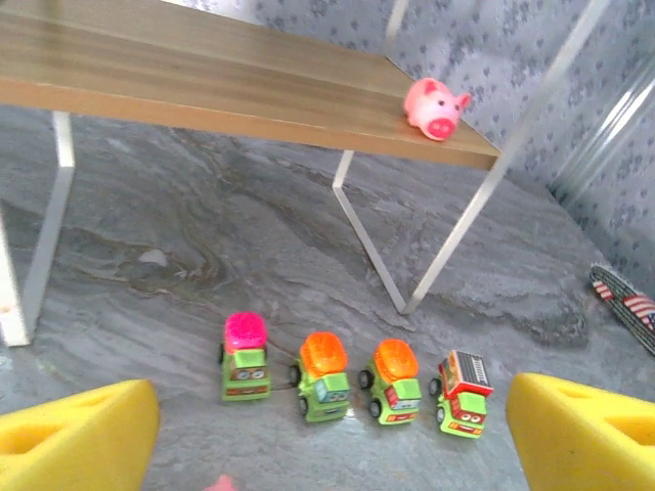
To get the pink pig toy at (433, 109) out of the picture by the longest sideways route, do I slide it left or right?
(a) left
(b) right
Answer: a
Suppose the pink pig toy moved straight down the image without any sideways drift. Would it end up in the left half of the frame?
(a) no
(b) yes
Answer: a
